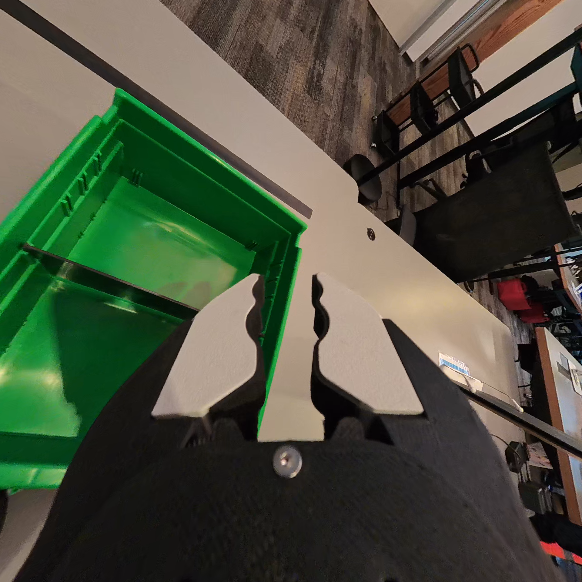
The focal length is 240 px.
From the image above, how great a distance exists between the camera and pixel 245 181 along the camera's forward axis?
25.8cm

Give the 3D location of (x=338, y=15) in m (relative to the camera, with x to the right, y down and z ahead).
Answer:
(0.424, -2.472, 2.194)

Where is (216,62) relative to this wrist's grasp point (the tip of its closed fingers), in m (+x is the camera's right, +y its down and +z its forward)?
(-0.117, -0.359, 0.245)

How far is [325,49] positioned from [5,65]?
249.8 centimetres

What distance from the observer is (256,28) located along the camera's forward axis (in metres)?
1.522

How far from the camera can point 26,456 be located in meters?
0.175

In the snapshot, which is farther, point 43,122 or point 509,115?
point 509,115

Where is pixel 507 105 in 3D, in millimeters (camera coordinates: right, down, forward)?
(3305, -2834, 3721)

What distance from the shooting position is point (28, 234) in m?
0.166

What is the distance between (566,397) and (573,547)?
0.633 meters

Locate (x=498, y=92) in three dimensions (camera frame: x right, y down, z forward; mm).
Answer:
(1023, -980, 1204)

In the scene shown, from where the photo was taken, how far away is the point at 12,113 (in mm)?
233

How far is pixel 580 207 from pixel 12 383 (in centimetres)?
712.4

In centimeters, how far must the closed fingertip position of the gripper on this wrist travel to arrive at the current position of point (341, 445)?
10.1

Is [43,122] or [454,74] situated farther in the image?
[454,74]

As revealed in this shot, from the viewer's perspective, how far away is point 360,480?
47 mm

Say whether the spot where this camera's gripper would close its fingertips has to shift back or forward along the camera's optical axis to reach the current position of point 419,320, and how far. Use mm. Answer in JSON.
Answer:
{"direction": "forward", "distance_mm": 560}

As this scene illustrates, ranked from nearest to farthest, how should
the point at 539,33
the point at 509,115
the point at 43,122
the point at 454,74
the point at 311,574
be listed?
the point at 311,574 → the point at 43,122 → the point at 454,74 → the point at 539,33 → the point at 509,115

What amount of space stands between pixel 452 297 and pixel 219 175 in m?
0.911

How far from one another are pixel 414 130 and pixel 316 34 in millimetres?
1505

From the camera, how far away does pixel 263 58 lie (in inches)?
59.37

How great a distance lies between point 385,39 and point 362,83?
3.899ft

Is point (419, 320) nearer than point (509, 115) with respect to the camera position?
Yes

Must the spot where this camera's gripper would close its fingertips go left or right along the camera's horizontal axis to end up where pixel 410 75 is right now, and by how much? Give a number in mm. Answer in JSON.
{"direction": "right", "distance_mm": 1496}

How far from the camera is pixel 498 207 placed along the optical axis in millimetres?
927

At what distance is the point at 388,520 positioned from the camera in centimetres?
4.3

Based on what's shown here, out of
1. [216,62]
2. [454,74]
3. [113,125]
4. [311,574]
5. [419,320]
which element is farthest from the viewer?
[454,74]
